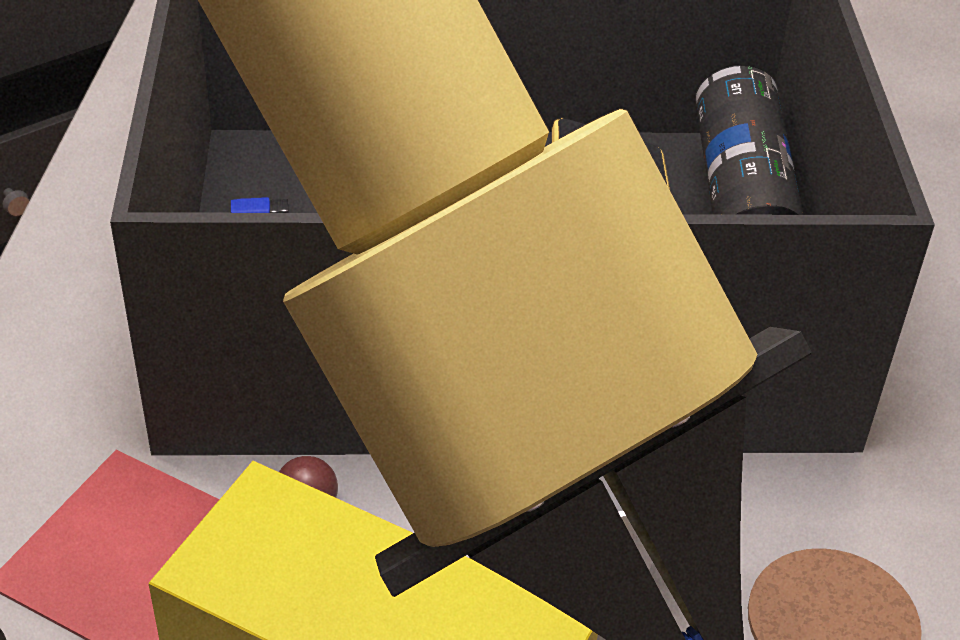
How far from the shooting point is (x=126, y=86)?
3.599 feet

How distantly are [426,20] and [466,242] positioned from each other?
0.146 feet

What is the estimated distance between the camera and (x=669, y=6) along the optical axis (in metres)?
1.003

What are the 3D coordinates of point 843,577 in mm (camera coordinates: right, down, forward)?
(190, 135, 803)

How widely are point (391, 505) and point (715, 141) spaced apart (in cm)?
31.0

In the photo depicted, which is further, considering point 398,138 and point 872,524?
point 872,524

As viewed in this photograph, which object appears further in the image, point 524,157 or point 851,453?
point 851,453

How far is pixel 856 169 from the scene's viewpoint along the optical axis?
859mm

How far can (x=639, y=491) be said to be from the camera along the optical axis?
321mm

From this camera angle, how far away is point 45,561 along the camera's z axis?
2.604ft

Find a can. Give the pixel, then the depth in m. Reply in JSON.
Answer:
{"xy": [746, 144], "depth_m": 0.933}

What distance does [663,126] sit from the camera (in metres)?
1.071

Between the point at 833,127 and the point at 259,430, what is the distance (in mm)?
378

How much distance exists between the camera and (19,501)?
0.825m

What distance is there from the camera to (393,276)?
29.5 cm

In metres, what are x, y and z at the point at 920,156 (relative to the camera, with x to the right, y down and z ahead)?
(0.307, -0.114, 1.070)

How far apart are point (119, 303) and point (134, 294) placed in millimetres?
177
